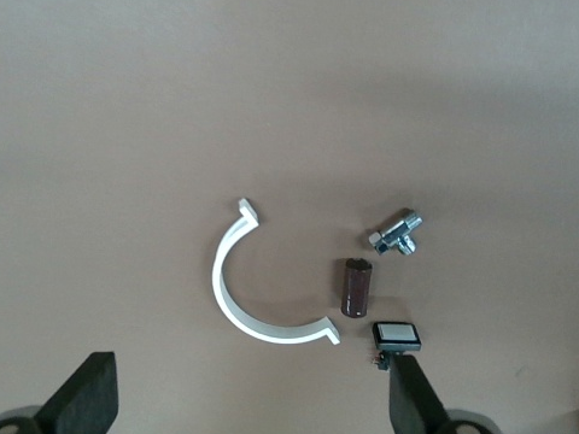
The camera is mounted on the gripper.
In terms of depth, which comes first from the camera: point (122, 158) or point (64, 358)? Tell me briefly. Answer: Point (122, 158), by the look of it.
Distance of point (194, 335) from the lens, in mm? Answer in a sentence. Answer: It's 559 mm away.
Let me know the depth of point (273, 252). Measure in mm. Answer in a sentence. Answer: Point (273, 252) sits about 522 mm away.
